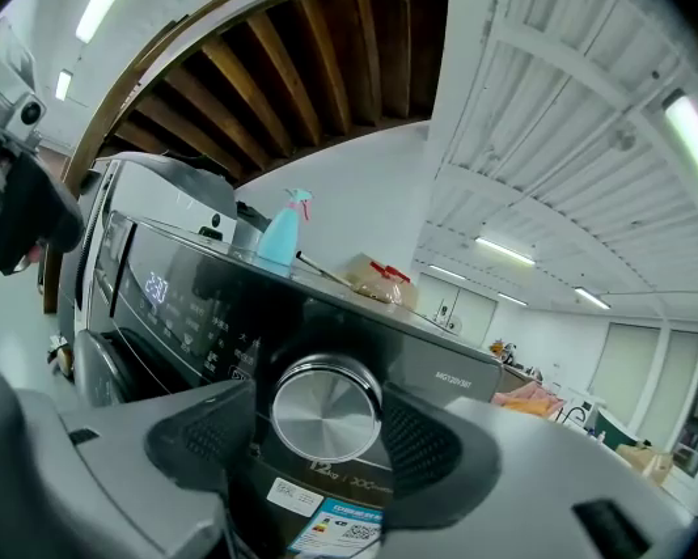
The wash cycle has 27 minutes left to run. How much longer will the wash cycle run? 27 minutes
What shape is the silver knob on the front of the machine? Round
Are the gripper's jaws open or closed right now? Open
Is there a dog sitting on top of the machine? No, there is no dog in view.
Range to the dial at pixel (326, 407), in centimeters? A rough figure will do. 8 cm
